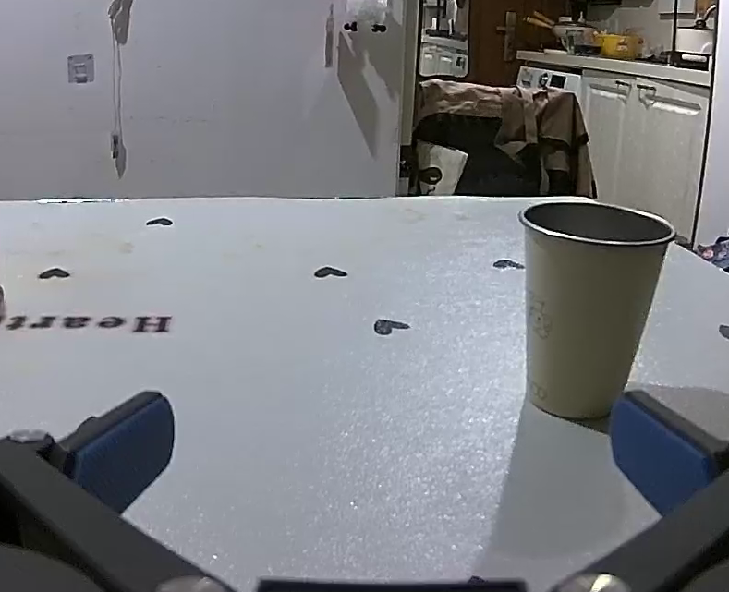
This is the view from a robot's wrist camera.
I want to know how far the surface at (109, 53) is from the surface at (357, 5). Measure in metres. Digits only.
0.503

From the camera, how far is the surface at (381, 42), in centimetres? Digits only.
131.8

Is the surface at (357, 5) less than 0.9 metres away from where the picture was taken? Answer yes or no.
No.

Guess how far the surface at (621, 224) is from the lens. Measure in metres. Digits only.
0.369

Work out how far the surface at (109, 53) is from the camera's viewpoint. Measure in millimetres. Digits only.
1238

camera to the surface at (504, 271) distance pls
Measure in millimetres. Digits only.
577

